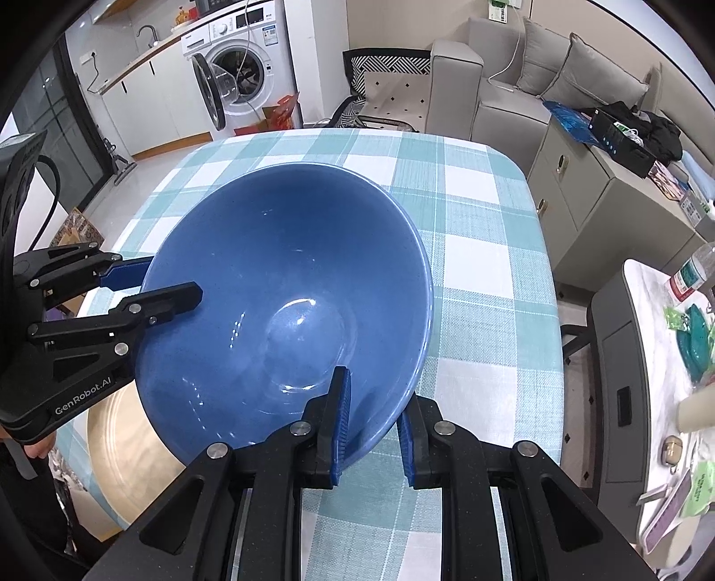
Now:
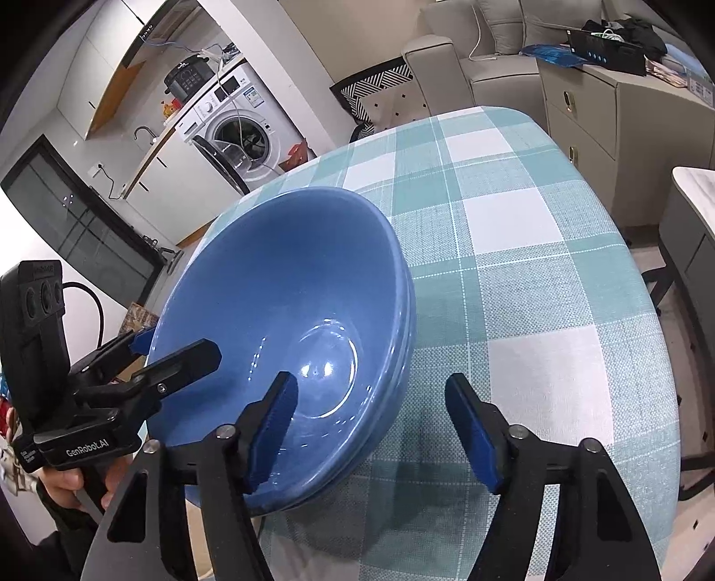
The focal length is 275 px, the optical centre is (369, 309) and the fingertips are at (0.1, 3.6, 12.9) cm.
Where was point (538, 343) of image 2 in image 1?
[472, 369]
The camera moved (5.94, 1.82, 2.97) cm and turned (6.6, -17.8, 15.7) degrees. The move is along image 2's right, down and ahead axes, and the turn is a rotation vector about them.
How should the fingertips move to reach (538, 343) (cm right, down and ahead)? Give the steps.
Same point in image 1: (472, 369)
Lens distortion: too large to triangulate
Depth by eye ≈ 13.9 cm
Right of the camera ≈ 9.9 cm
Down from the camera ≈ 2.0 cm
Offset = (right, down, depth) - fingertips = (9.9, 2.0, 13.9) - (0.1, 3.6, 12.9) = (9.8, -1.6, 1.0) cm
Would the fingertips close on that exact spot? no
